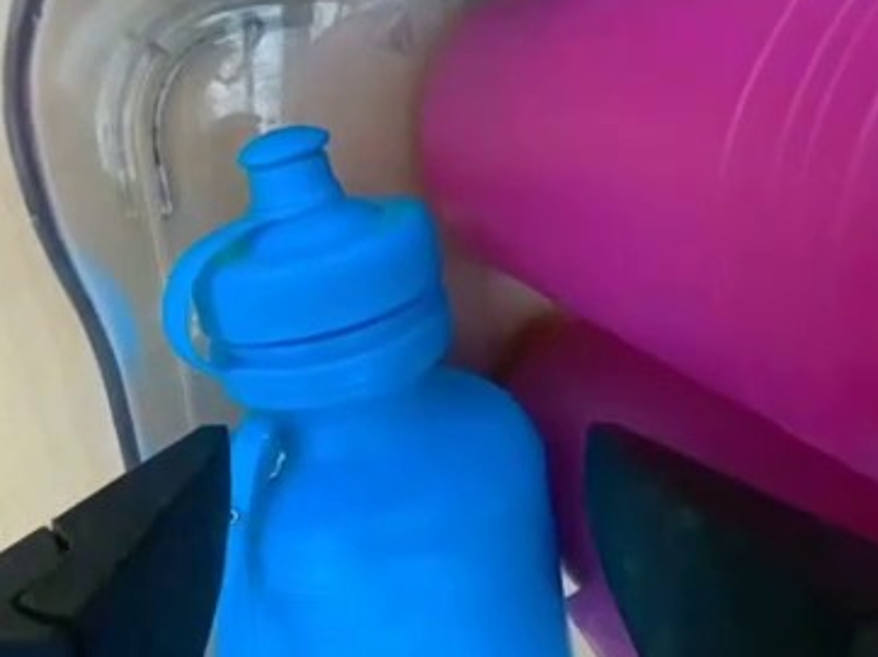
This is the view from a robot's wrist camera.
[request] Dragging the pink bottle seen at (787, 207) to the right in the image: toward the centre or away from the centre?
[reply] away from the centre
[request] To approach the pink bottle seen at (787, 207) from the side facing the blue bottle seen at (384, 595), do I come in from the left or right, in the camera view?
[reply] left
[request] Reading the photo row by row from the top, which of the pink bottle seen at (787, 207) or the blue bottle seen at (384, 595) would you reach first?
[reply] the pink bottle
